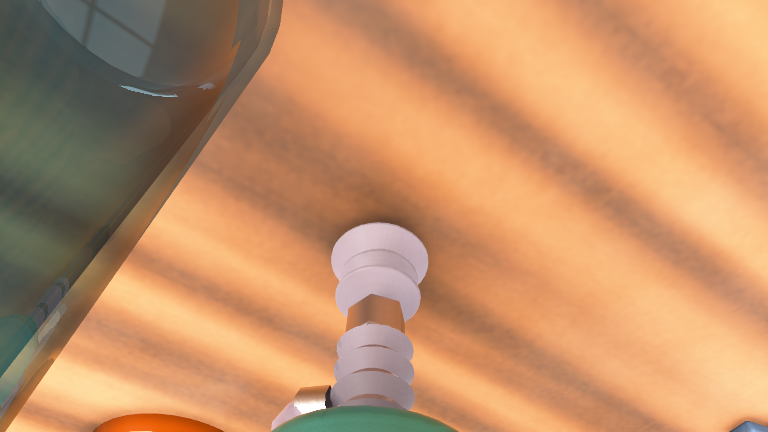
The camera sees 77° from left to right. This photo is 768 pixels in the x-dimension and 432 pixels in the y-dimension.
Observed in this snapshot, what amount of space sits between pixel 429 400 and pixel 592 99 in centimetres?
11.1

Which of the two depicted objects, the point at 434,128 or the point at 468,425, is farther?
the point at 468,425

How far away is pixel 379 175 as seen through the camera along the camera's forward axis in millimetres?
115

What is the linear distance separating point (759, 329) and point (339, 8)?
0.15 metres

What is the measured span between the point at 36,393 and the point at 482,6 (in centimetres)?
18.8

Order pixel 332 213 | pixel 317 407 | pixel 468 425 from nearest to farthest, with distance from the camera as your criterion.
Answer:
pixel 317 407 → pixel 332 213 → pixel 468 425

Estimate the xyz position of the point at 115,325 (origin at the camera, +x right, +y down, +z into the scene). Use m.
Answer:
(-0.082, 0.033, 0.147)

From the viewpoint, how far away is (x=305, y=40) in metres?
0.10

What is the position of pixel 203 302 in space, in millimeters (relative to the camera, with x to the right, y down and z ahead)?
(-52, 25, 140)

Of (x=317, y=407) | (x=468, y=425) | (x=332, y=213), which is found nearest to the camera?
(x=317, y=407)

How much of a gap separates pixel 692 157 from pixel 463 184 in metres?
0.05

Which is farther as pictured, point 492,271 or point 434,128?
point 492,271

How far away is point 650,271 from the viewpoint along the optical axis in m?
0.13

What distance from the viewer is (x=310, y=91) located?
104 mm

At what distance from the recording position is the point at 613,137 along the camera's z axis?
10.8cm

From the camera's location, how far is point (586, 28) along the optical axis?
9.5 centimetres

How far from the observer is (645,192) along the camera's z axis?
116 mm

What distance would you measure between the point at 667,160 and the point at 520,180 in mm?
33

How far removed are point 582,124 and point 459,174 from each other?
0.095 feet

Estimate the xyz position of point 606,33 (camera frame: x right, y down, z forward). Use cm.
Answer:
(4.4, -3.6, 9.5)

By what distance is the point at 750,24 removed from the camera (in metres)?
0.09

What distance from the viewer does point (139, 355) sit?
155 mm

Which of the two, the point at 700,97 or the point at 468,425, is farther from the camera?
the point at 468,425
